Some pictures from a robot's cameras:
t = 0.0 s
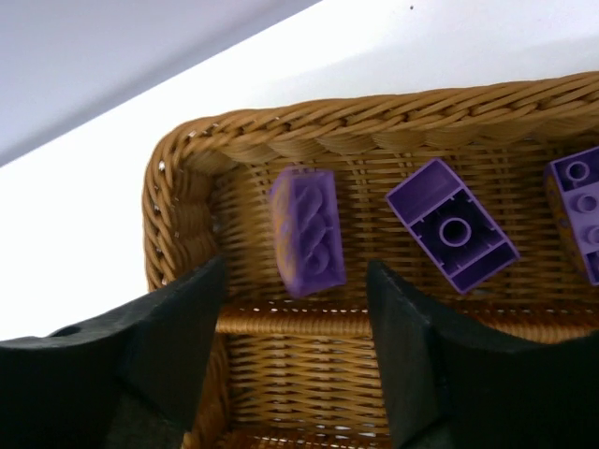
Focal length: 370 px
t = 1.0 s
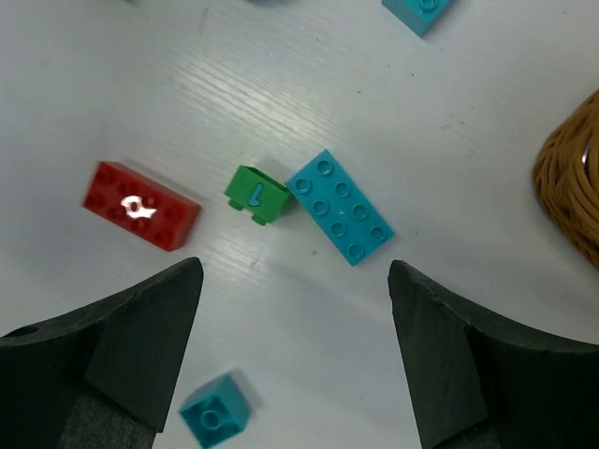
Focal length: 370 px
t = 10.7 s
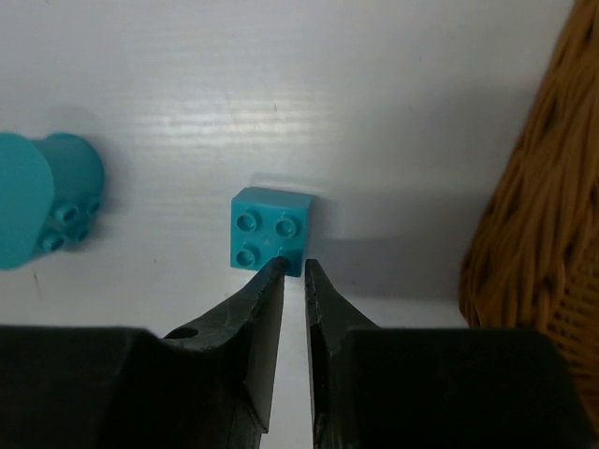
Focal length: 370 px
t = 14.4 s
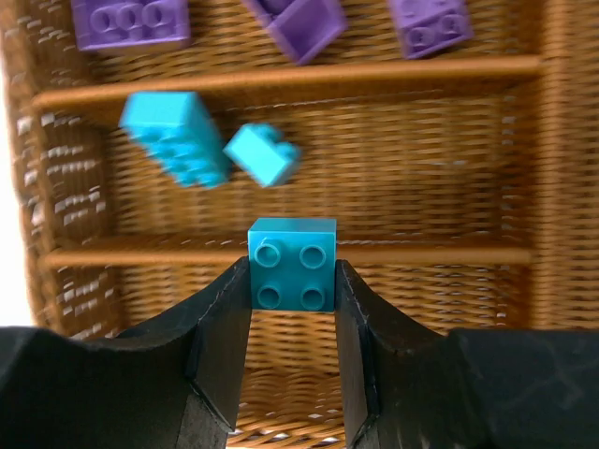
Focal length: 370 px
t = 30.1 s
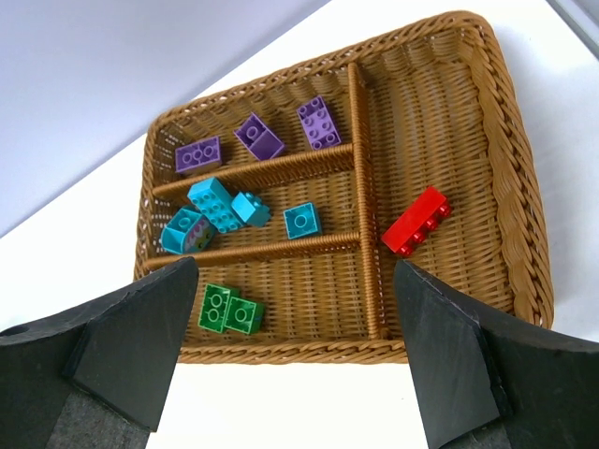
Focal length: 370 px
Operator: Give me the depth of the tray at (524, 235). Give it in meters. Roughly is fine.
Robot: 0.26 meters.
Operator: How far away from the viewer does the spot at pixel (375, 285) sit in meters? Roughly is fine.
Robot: 0.31 meters.
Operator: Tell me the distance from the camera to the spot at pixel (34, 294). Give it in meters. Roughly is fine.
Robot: 0.58 meters.
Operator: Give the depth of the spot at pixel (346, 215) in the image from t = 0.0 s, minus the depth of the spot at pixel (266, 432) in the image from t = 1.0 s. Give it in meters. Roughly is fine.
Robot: -0.04 meters.
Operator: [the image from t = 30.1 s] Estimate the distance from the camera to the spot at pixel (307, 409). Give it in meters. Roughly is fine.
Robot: 0.36 meters.
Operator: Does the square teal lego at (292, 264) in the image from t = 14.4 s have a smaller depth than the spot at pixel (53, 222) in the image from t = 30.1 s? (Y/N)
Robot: Y.
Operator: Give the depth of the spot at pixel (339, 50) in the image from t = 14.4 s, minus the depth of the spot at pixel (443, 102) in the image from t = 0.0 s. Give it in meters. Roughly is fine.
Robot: 0.06 meters.
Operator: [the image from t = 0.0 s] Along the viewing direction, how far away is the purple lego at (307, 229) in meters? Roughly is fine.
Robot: 0.19 meters.
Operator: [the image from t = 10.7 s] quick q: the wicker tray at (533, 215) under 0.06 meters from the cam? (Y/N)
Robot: N.
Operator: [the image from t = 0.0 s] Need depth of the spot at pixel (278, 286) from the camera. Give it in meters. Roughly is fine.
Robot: 0.23 meters.
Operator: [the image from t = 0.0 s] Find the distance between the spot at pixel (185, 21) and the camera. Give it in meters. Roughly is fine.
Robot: 0.21 meters.
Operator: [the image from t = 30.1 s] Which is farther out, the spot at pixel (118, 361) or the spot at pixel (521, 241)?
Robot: The spot at pixel (521, 241).
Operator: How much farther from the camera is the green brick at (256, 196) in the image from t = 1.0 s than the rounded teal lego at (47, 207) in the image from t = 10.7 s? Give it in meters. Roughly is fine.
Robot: 0.05 meters.
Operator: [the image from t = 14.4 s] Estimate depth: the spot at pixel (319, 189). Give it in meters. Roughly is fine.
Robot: 0.23 meters.
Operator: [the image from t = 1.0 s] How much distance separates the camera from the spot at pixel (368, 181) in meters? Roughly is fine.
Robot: 0.22 meters.
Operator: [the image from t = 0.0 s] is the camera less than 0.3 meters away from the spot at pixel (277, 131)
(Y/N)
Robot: Y.
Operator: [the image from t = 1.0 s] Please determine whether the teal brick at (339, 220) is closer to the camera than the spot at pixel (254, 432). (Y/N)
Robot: Y.
